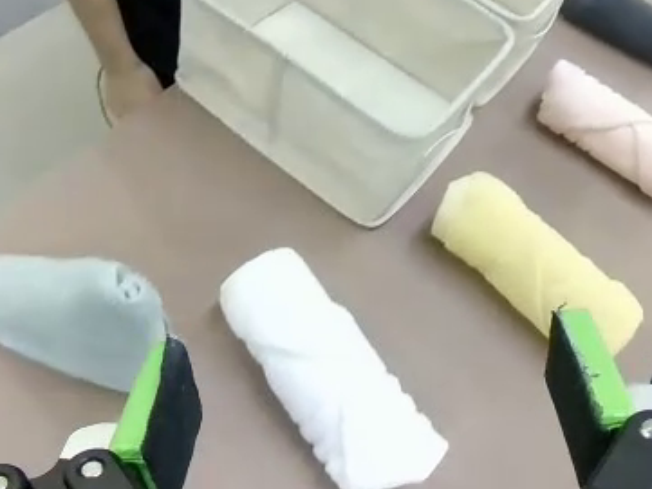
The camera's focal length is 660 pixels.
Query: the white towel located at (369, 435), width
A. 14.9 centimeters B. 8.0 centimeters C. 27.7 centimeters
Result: B. 8.0 centimeters
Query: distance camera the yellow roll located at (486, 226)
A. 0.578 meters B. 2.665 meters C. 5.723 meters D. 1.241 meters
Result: A. 0.578 meters
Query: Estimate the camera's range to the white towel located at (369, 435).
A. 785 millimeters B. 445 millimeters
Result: B. 445 millimeters
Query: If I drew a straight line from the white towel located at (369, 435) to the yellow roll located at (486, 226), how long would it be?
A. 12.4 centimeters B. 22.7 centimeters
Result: B. 22.7 centimeters
